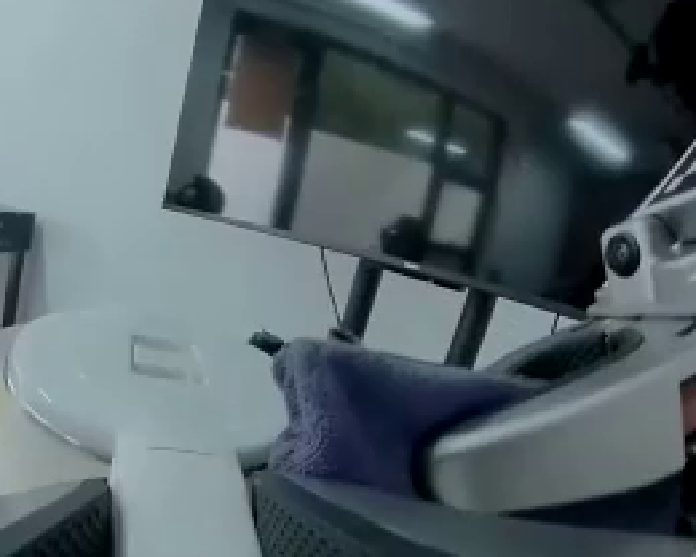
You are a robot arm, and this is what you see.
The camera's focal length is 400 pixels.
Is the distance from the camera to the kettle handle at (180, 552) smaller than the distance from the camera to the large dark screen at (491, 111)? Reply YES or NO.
YES

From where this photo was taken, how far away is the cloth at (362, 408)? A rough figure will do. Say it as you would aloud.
one hundred eighteen millimetres

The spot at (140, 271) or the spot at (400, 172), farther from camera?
the spot at (140, 271)

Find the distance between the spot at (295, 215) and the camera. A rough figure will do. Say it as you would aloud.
seven hundred eight millimetres

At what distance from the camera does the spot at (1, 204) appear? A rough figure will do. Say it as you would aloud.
one thousand one hundred fourteen millimetres

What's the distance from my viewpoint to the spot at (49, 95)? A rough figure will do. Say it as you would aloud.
one thousand sixty-nine millimetres

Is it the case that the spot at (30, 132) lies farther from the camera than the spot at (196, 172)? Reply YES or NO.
YES

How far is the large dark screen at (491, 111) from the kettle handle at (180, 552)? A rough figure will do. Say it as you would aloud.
six hundred eight millimetres

